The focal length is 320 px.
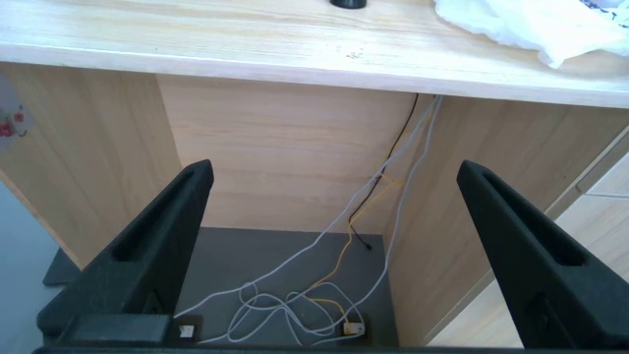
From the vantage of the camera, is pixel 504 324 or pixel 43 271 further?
pixel 43 271

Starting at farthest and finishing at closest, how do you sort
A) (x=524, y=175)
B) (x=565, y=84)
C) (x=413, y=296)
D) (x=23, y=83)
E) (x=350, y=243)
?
(x=350, y=243) → (x=413, y=296) → (x=524, y=175) → (x=23, y=83) → (x=565, y=84)

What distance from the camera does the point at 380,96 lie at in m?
0.875

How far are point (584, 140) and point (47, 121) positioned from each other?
30.21 inches

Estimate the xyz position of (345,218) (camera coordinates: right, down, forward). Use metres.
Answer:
(0.116, 0.136, 1.226)

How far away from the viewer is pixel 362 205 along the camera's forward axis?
1176 millimetres

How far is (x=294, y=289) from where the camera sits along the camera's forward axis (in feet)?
3.717

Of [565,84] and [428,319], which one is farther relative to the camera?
[428,319]

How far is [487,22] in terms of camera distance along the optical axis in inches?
15.01

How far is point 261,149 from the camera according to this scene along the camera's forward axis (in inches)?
39.49

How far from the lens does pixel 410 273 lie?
99.0 centimetres

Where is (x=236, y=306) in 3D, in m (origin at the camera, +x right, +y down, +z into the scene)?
(-0.257, 0.409, 1.086)

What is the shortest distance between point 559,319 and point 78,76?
69.9 cm

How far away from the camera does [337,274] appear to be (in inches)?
46.30

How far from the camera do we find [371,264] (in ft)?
3.963

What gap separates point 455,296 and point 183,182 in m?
0.757

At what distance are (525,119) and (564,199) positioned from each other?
15.9cm

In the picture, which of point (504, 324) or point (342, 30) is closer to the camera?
point (342, 30)

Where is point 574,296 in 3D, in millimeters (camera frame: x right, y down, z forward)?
(59, 26, 75)

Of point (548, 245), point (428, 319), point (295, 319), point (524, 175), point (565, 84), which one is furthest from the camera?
point (295, 319)

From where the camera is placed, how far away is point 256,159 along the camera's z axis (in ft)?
3.379

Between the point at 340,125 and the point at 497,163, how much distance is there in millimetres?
438

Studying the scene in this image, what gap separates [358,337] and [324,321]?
4.62 inches
